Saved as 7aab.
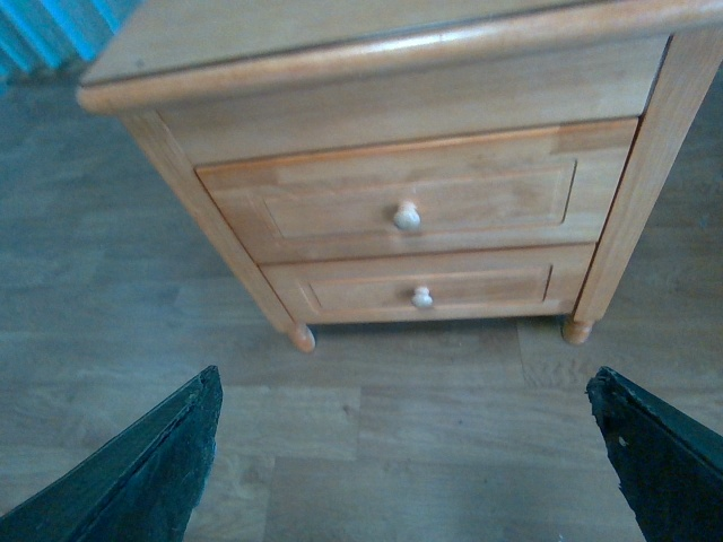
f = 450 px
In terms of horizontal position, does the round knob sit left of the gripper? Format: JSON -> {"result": false}
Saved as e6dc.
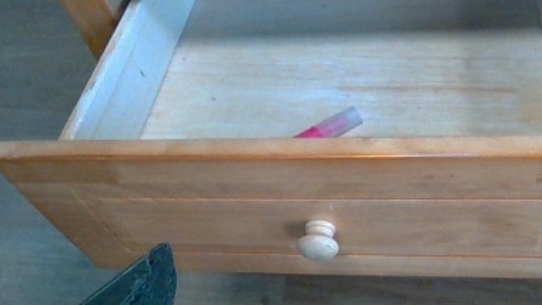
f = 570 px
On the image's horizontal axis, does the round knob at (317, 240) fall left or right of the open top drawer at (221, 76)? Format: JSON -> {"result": "right"}
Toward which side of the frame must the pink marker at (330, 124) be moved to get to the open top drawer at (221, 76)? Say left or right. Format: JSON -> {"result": "left"}
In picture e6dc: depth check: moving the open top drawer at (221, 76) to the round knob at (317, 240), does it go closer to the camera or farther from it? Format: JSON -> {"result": "closer"}
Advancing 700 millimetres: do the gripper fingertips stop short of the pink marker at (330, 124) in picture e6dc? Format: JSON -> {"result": false}
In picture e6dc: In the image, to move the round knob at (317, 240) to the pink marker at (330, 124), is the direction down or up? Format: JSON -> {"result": "up"}
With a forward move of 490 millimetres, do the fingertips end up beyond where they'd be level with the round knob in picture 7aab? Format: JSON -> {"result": true}
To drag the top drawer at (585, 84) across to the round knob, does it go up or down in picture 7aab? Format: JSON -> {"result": "down"}
